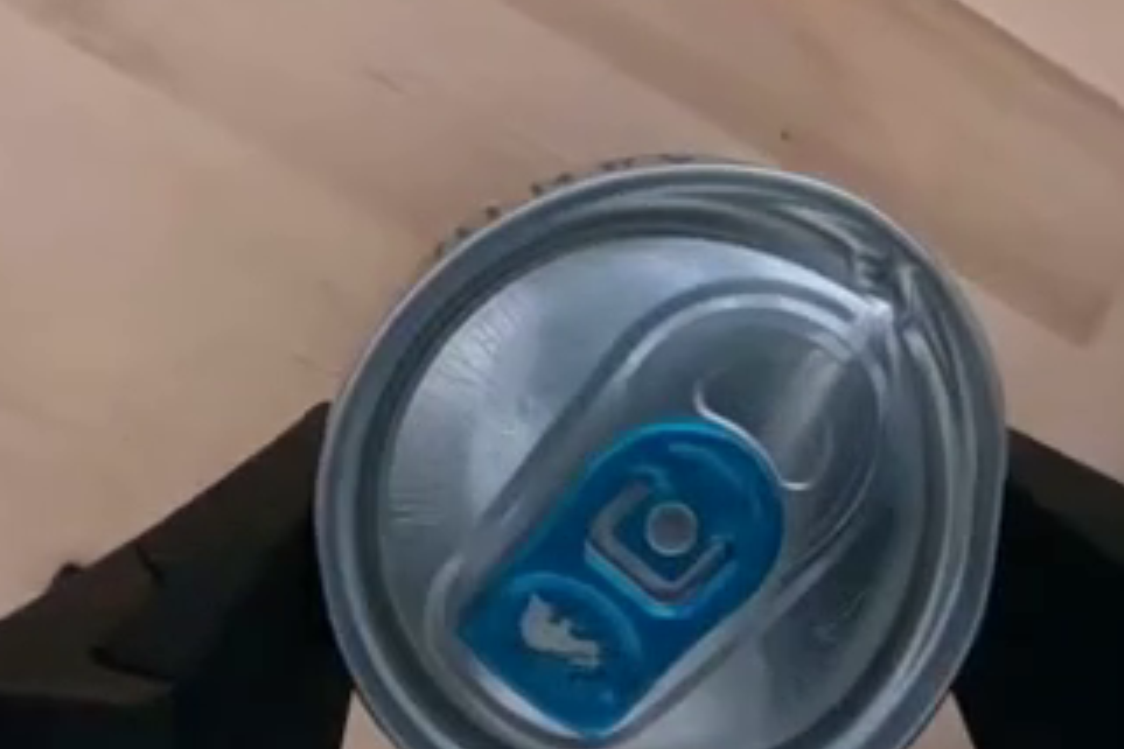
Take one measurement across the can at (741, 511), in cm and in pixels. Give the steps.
True size ≈ 4.9 cm
Edge pixels: (316, 511), (996, 511)
Size in the image = 996 − 316 = 680 px
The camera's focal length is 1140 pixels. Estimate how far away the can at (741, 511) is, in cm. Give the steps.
Depth = focal length × true size / size in the image = 1140 × 4.9 / 680 = 8.2 cm
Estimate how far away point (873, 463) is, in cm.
8.1
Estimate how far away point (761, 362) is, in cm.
8.0
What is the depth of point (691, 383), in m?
0.080
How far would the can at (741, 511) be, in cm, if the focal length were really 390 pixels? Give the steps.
Depth = focal length × true size / size in the image = 390 × 4.9 / 680 = 2.8 cm
